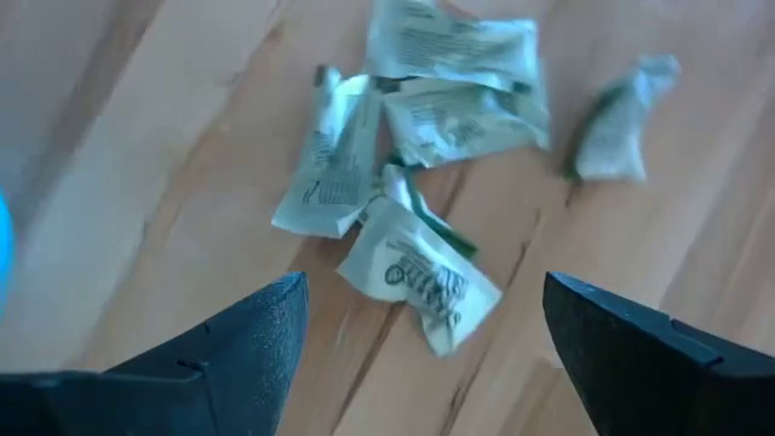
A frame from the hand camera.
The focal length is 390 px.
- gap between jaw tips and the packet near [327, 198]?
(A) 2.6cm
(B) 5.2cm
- B
